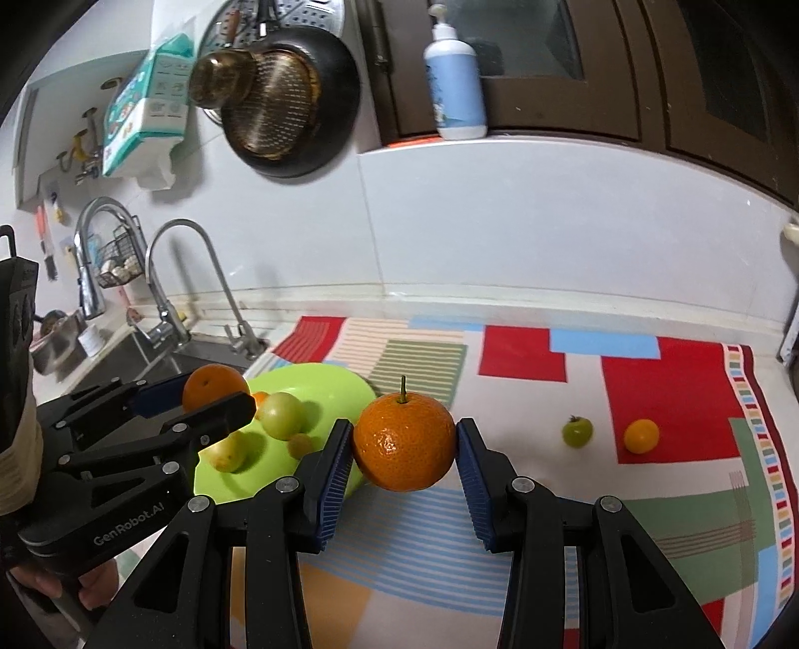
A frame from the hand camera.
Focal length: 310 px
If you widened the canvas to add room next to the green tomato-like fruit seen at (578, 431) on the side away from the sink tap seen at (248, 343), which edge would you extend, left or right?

right

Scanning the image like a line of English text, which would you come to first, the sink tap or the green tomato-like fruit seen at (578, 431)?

the sink tap

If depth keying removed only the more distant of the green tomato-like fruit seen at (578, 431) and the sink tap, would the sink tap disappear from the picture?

yes

